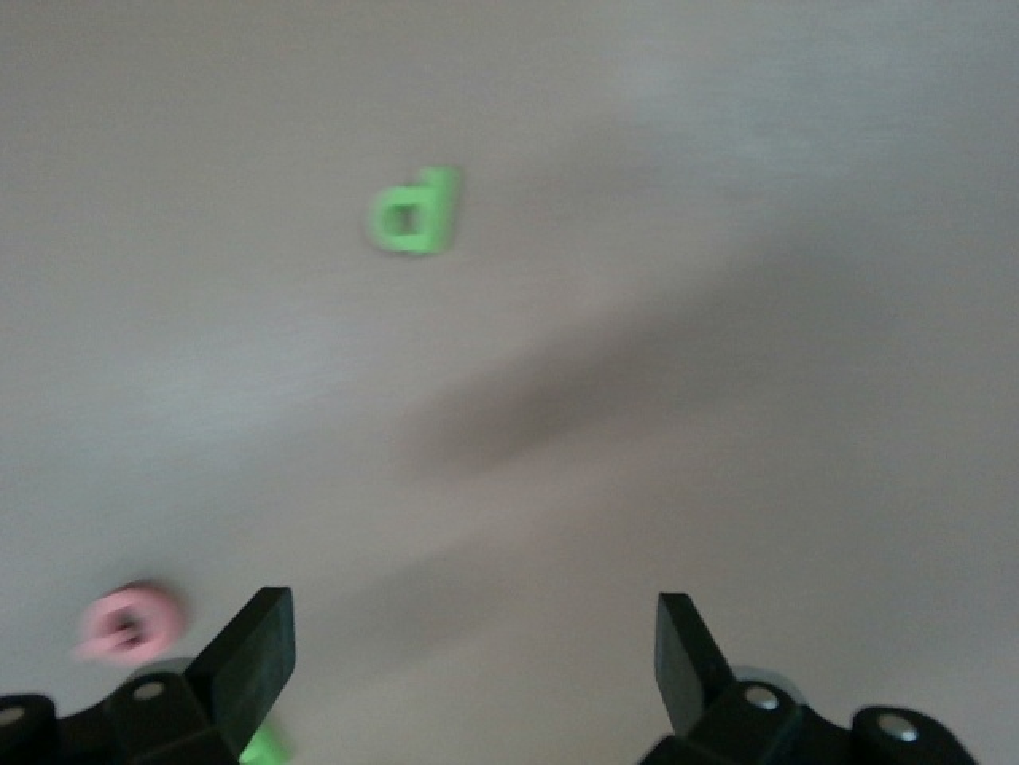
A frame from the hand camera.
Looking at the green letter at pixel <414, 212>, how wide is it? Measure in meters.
I'd put it at 0.032 m.
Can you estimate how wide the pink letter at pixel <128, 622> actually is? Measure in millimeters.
It's about 44 mm across.
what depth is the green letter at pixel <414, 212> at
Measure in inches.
The camera is 9.5 in from the green letter at pixel <414, 212>.
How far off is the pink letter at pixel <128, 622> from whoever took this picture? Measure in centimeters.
About 26.4 cm.
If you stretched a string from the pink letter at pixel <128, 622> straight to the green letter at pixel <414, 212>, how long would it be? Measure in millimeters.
Somewhere around 214 mm.
